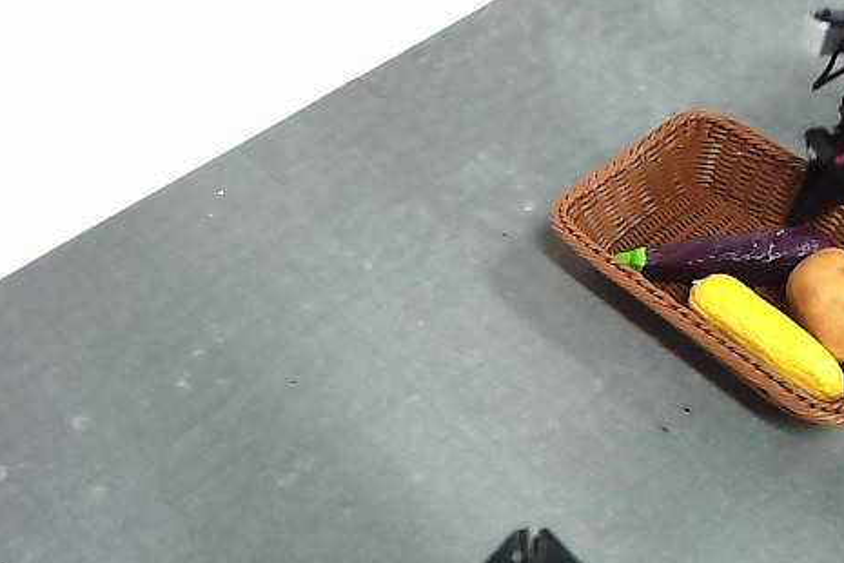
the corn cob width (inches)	1.5
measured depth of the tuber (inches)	23.3
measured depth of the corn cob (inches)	23.1
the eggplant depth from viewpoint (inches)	25.6
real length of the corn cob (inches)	5.2
